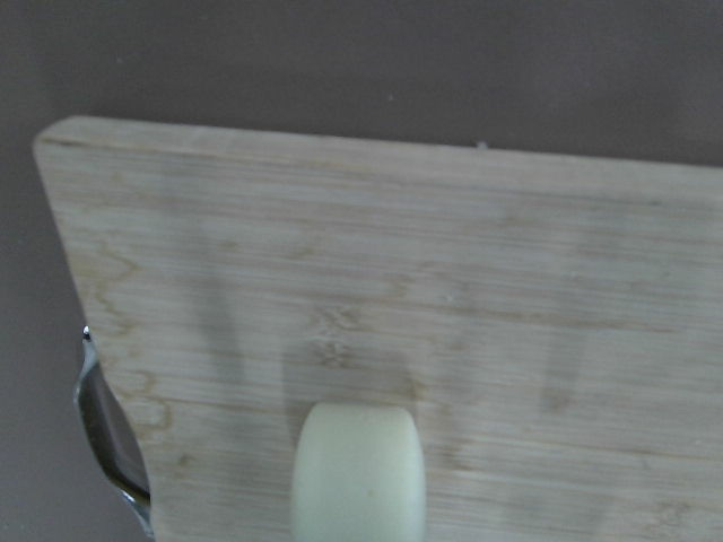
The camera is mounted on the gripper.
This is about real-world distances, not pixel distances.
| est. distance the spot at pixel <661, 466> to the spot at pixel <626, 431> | 2 centimeters |
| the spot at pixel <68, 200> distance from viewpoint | 13 centimeters |
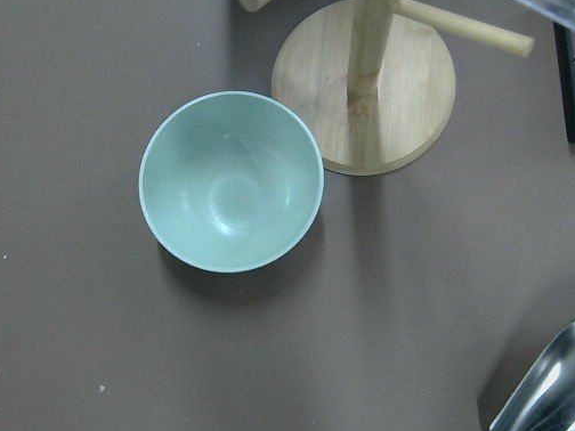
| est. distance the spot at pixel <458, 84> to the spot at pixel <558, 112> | 8 centimeters |
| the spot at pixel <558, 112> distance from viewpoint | 42 centimeters |
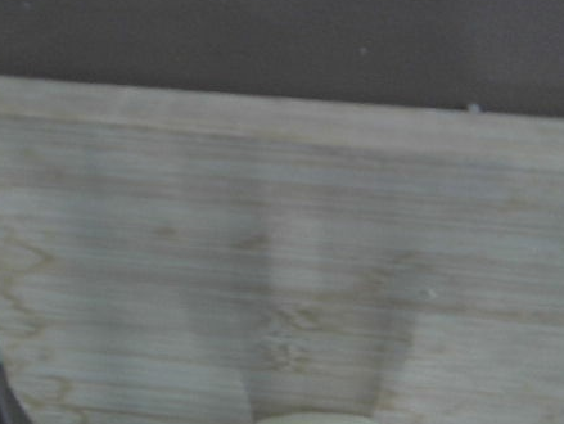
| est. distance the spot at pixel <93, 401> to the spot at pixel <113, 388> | 1 centimeter |
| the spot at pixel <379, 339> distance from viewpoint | 14 centimeters |
